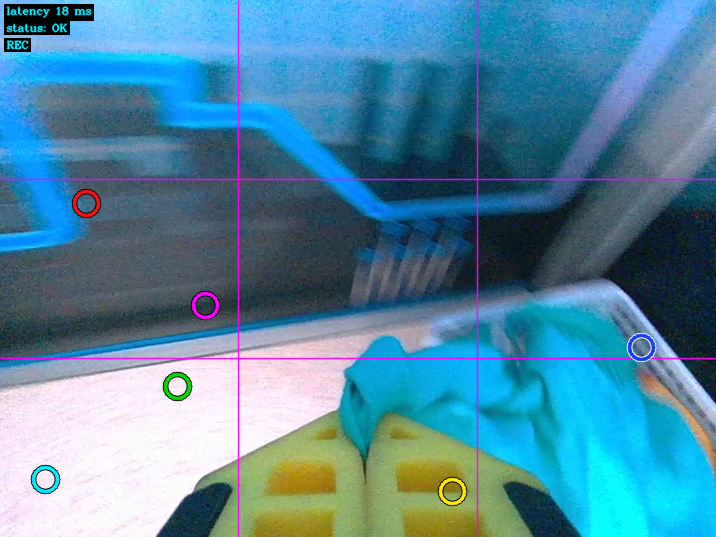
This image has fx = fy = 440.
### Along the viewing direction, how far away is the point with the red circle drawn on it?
About 32.8 cm.

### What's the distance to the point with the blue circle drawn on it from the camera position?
About 48.0 cm.

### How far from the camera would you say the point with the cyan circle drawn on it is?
About 36.9 cm.

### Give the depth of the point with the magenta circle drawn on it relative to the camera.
About 45.9 cm.

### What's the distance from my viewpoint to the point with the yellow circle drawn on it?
About 7.1 cm.

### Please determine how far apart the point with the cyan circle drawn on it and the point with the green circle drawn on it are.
About 12.5 cm.

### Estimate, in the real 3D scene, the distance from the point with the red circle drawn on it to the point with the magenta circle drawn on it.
About 16.3 cm.

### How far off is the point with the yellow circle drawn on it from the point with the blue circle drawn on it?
About 50.8 cm.

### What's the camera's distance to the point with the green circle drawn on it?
About 43.7 cm.

